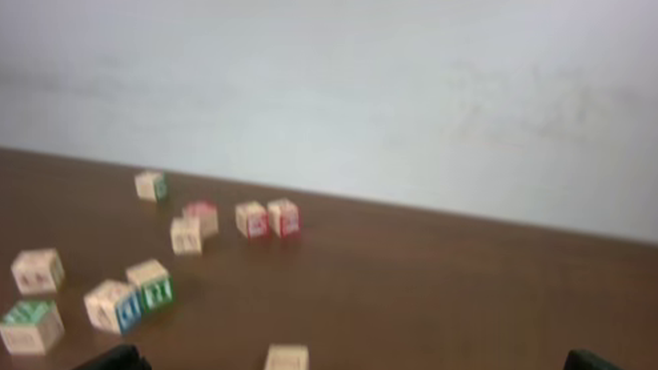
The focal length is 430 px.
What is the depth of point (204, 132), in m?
0.674
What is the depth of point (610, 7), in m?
0.482
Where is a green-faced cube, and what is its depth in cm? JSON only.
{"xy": [288, 360], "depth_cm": 31.7}
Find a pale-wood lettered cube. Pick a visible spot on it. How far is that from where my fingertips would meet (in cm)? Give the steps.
Where the fingertips would meet: pixel (349, 368), depth ≈ 9.5 cm
Pale-wood lettered cube: pixel (29, 325), depth ≈ 33.7 cm
Ahead = object depth - fingertip depth = 33.7 - 9.5 = 24.2 cm
Right of the fingertips ≈ -25.2 cm
Down from the fingertips ≈ 5.6 cm
Distance = √(ahead² + right² + down²) = √(24.2² + (-25.2)² + 5.6²) = 35.4 cm
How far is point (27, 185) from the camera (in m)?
0.631
